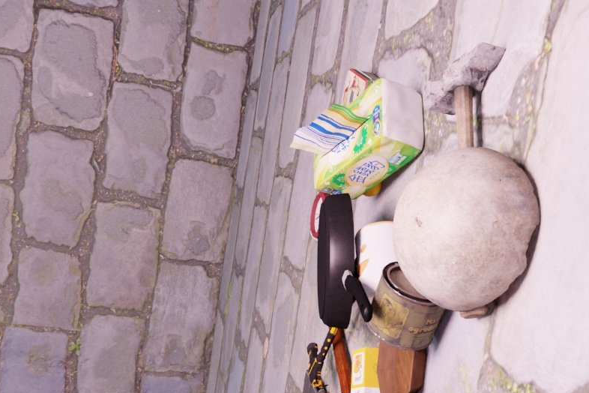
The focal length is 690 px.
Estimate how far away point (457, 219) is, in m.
0.686
